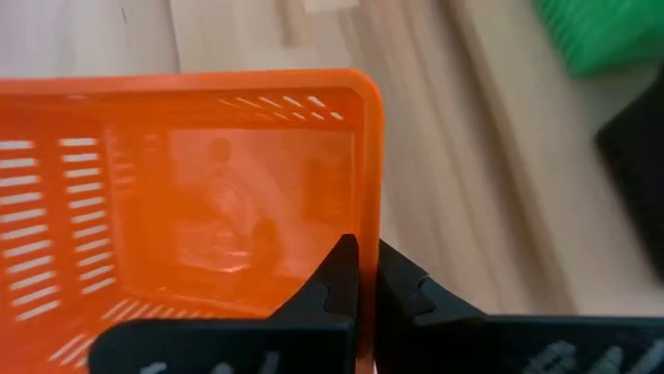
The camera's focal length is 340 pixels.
What's the distance to the surface at <180, 155> from the camera position?
a) 25.3 cm b) 58.6 cm c) 38.5 cm d) 16.6 cm
d
For my depth test, please say which of the surface at <42, 179> and the surface at <419, 140> is the farther object.
a) the surface at <42, 179> b) the surface at <419, 140>
b
What depth would a depth sensor at the camera report for the surface at <582, 234>?
a) 81.9 cm b) 16.6 cm c) 28.2 cm d) 48.1 cm
b
Need the farther of the surface at <370, 17> and the surface at <655, 27> from the camera.
a) the surface at <370, 17> b) the surface at <655, 27>
a
Compute the depth of the surface at <636, 261> in camera coordinates.
a) 34.7 cm b) 7.7 cm c) 3.6 cm d) 16.3 cm
d
how far between the surface at <42, 179> and the surface at <370, 17>
a) 35.6 cm b) 21.8 cm
b
